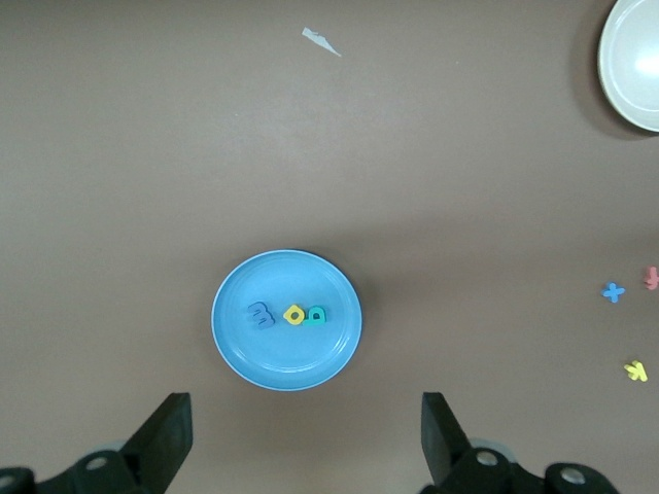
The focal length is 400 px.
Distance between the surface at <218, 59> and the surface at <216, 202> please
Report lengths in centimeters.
17.5
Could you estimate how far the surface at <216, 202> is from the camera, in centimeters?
51.7
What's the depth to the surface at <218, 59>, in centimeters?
48.4
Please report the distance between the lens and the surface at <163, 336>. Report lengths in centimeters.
54.8
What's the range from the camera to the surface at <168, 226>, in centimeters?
52.1
